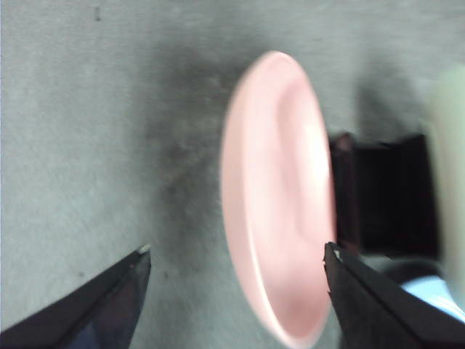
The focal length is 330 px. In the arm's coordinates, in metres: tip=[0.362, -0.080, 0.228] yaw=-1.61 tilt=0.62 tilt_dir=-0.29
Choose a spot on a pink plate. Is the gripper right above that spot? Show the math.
Pink plate: at (277, 183)
Spot straight below the gripper: (203, 255)
Gap right in the image ≈ 0.056 m
Gap up in the image ≈ 0.057 m
Image right, in the arm's axes = (cos(yaw), sin(yaw)) = (cos(-1.61), sin(-1.61)) = (-0.039, -0.999)
Image up, in the arm's axes = (-sin(yaw), cos(yaw)) = (0.999, -0.039)
Move = gap right * image right + gap up * image up = 0.056 * (-0.039, -0.999) + 0.057 * (0.999, -0.039) = (0.055, -0.058) m
Target = tip + move = (0.362, -0.080) + (0.055, -0.058) = (0.417, -0.138) m
Length of the move = sqrt(0.055^2 + (-0.058)^2) = 0.080 m
Lined up (within 0.02 m)? 0.080 >= 0.02, so no
